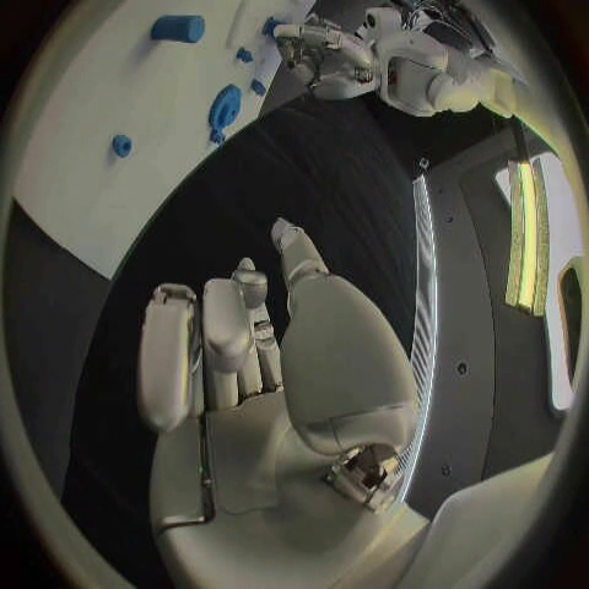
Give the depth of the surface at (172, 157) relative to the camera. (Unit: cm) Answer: 15.7 centimetres.
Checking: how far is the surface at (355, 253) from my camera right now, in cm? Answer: 93.8 centimetres.
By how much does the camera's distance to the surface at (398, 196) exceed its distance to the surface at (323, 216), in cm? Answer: 58.6 centimetres.
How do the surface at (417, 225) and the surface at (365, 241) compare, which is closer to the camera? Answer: The surface at (365, 241).
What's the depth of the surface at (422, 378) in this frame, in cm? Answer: 112.1 centimetres.
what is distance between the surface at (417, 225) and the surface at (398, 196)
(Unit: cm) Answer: 48.8 centimetres.
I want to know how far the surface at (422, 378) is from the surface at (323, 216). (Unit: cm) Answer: 142.1 centimetres.
